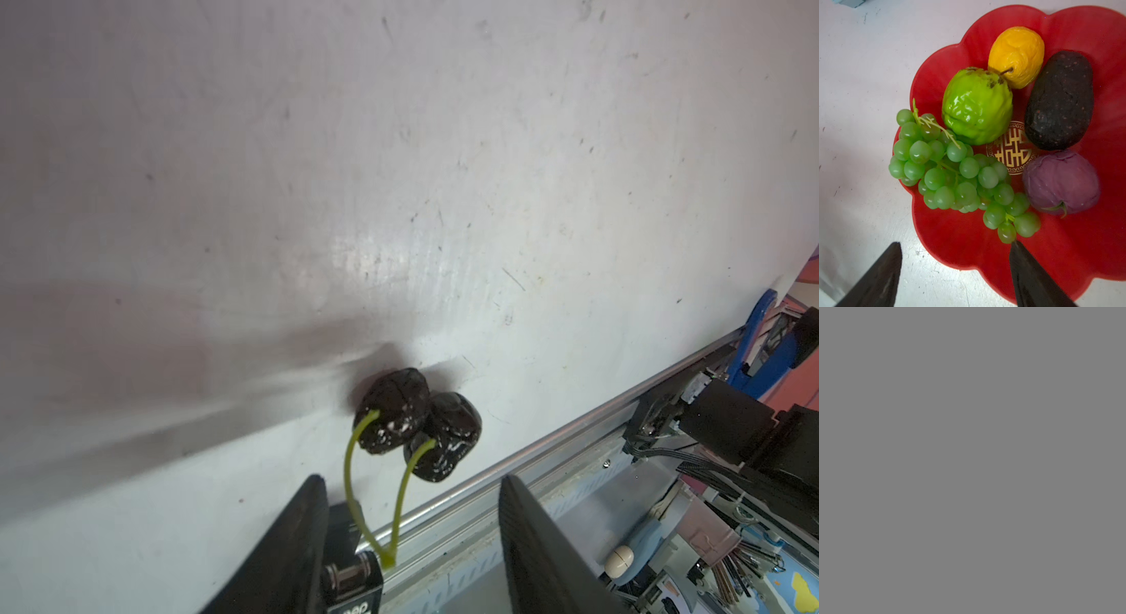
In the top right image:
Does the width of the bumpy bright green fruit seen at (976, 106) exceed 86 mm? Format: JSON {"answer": false}
